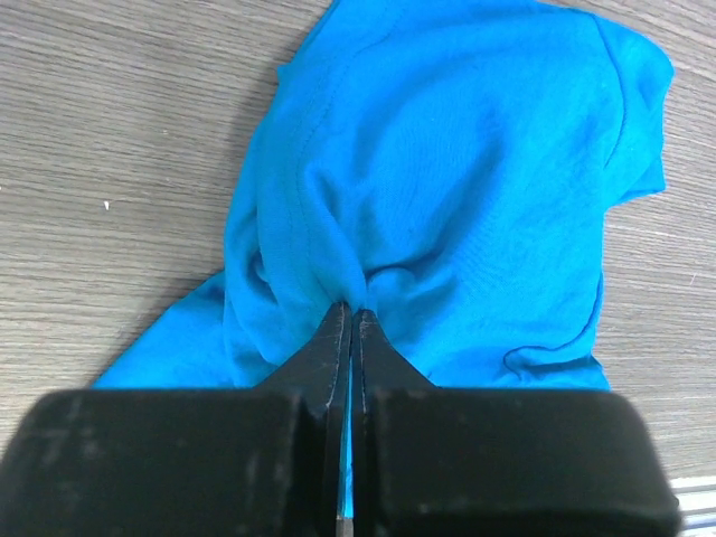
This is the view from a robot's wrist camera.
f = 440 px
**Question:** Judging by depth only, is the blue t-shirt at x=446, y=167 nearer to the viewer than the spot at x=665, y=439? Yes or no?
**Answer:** Yes

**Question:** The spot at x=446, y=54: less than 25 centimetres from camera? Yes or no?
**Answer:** Yes

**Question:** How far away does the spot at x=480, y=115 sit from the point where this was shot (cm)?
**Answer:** 16.0

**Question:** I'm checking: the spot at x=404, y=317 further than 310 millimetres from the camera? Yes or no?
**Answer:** No

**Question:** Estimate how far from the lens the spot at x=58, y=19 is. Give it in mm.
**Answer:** 143

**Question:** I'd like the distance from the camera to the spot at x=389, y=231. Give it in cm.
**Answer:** 16.0

